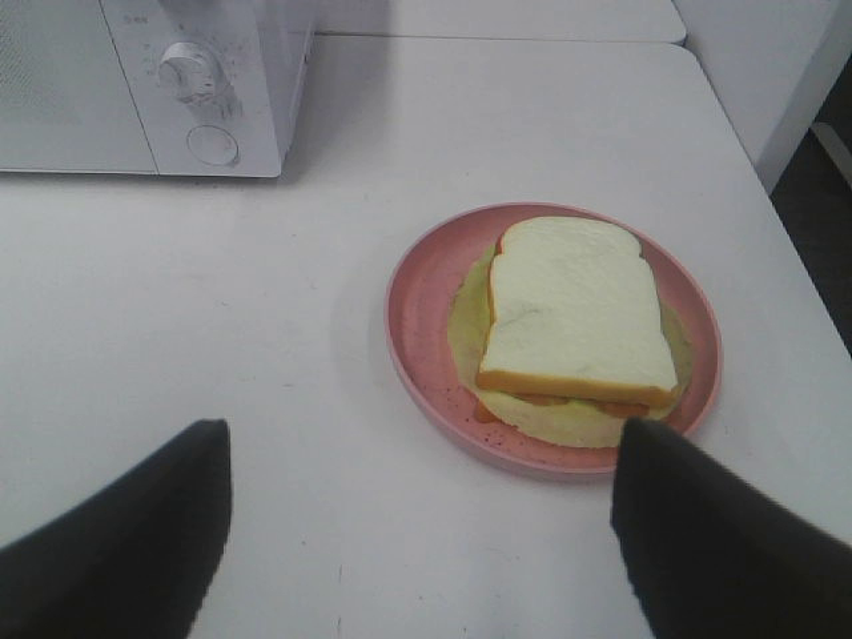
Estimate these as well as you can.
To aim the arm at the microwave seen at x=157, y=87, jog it 17.4 cm to the left and 4.1 cm up.
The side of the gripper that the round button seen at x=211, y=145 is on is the left.
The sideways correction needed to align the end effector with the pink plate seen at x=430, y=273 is 1.0 cm to the right.
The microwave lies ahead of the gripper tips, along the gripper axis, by 37.7 cm.
